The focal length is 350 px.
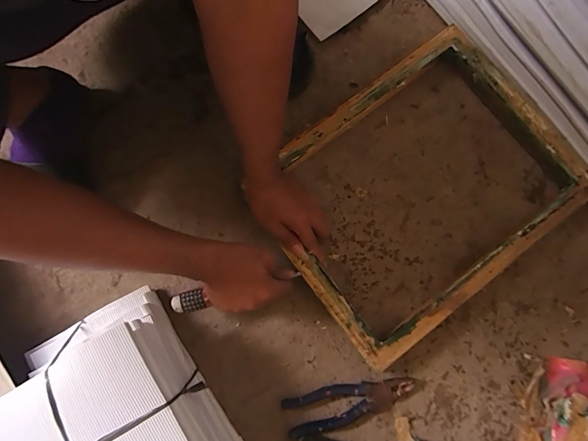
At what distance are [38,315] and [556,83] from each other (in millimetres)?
843

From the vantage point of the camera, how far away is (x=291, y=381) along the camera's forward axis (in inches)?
20.81

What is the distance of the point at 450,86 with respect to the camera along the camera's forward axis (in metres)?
0.58

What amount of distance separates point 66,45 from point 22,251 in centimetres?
46.0

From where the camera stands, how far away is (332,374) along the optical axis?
0.53m

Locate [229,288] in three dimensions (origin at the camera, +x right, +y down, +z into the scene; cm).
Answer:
(-8.1, 8.7, 45.3)

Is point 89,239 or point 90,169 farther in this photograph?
point 90,169

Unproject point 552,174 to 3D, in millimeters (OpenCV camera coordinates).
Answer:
(414, -74, 540)

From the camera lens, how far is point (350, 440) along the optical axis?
0.51 m

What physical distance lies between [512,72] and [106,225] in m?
0.62

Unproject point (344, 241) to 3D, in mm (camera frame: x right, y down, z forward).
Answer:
(82, 34, 563)

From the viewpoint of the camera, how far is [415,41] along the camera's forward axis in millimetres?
603

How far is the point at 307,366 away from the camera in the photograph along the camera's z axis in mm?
532

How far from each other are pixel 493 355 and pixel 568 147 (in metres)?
0.34

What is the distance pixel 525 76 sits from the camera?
21.12 inches

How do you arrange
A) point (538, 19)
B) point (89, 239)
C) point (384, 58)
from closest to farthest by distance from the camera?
point (89, 239)
point (538, 19)
point (384, 58)

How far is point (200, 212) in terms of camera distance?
577mm

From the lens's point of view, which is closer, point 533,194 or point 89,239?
point 89,239

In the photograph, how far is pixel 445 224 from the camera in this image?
553 millimetres

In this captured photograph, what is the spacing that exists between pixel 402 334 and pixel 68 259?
418 millimetres

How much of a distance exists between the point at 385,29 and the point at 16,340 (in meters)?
0.75

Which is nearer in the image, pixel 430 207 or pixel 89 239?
pixel 89 239

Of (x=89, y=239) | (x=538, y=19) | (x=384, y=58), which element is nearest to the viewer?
(x=89, y=239)
